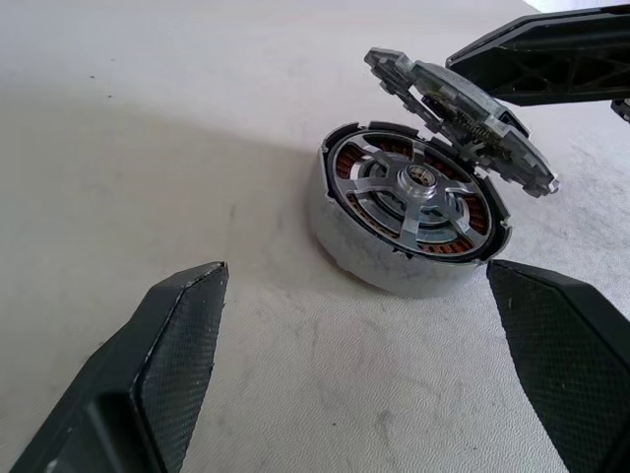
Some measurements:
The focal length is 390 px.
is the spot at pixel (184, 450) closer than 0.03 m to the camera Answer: No.
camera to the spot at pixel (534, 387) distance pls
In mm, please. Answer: It's about 82 mm away.
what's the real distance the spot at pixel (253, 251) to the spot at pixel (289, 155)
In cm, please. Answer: I'd say 7.4 cm.
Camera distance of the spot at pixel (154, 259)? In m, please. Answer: Close to 0.154 m.
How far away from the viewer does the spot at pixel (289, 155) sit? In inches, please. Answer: Close to 8.6 in.
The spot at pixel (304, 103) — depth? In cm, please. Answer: Approximately 25.4 cm.
